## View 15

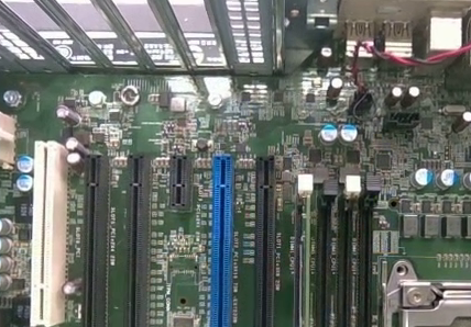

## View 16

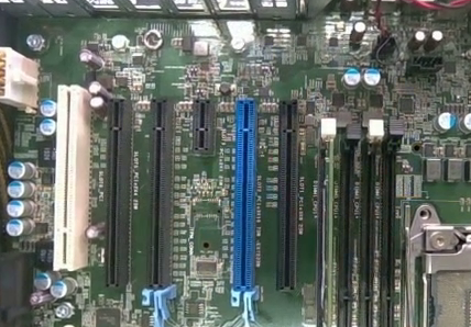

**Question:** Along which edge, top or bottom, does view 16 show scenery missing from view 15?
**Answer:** bottom

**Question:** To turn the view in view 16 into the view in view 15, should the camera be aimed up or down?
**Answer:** up

